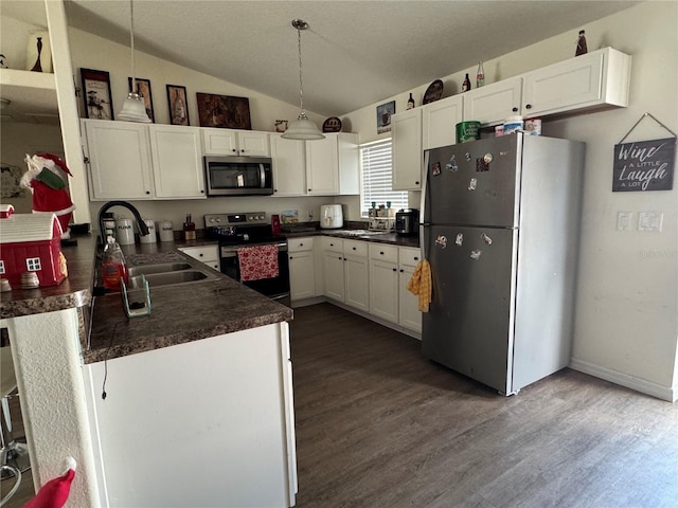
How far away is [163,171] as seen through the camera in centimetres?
361

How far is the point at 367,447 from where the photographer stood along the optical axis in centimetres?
189

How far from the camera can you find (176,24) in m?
2.97

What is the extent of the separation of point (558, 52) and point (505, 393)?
2.31 metres

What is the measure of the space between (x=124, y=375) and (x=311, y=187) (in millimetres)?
3546

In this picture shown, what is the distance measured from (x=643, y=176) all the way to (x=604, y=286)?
0.74 metres

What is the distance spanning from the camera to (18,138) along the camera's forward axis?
3.64m

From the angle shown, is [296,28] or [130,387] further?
[296,28]

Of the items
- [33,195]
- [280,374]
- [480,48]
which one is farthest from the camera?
[480,48]

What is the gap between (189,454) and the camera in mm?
1222

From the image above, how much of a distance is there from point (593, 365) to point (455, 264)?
1222 mm

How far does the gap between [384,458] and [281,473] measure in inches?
24.6

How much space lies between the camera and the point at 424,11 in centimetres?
245

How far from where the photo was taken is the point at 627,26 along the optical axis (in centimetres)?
221

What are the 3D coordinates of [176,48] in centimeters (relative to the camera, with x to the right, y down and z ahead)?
(-151, -191, 341)

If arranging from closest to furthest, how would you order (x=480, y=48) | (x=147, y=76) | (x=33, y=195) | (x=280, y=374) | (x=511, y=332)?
(x=280, y=374)
(x=33, y=195)
(x=511, y=332)
(x=480, y=48)
(x=147, y=76)

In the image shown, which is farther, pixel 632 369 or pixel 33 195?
pixel 632 369

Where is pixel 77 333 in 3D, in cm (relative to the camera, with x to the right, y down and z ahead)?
(-68, 21, 96)

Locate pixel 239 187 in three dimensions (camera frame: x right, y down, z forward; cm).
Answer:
(-106, -71, 395)

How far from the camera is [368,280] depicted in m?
3.71

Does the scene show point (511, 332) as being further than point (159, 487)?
Yes

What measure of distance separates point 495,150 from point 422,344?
154cm

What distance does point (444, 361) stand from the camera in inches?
105
